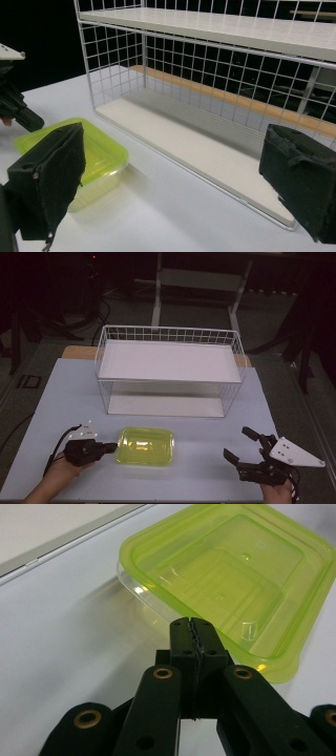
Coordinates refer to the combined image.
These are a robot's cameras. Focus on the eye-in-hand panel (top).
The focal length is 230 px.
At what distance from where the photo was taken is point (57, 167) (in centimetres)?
7.0

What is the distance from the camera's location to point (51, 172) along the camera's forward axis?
6.7 centimetres

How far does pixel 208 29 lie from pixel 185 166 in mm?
193

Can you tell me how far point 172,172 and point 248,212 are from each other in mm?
113

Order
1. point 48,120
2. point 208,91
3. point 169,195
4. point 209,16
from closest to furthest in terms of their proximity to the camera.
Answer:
point 169,195
point 209,16
point 48,120
point 208,91

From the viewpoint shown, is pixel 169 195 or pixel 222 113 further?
pixel 222 113

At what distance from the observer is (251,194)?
0.30 metres

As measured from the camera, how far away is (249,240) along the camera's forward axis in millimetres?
261

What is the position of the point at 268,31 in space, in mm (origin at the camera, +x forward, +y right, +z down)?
(261, 110, -104)

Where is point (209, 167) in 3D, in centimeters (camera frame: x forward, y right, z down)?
(33.7, 5.9, 6.0)

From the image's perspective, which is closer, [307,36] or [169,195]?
[307,36]

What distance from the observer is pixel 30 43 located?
2.572ft

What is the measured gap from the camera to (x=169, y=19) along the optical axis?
13.25 inches

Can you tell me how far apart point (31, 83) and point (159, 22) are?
2.384ft

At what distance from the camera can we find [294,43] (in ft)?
0.70

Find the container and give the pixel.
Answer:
(99, 150)

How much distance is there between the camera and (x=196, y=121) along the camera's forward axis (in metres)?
0.44

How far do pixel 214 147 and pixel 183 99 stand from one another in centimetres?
18.6
